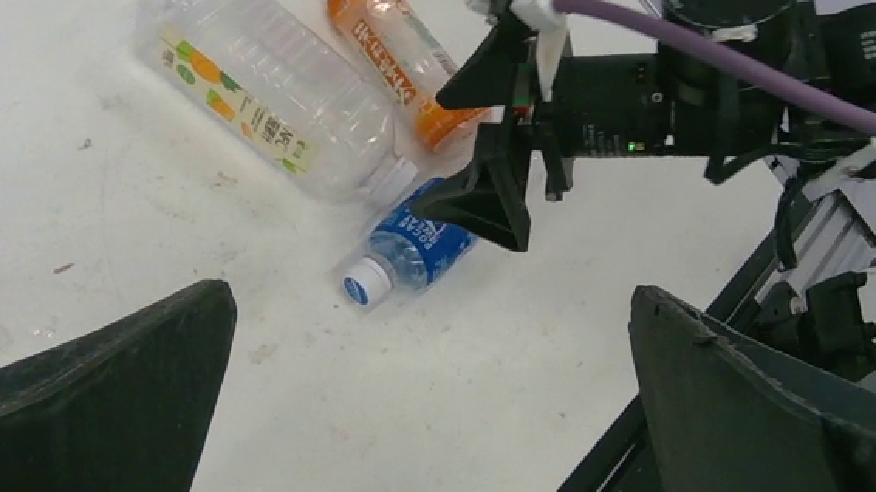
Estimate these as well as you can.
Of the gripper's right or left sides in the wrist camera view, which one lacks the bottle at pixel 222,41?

right

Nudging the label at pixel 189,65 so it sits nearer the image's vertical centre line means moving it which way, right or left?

right

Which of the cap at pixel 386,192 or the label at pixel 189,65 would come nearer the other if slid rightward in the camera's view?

the label

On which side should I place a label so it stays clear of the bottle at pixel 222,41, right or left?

right

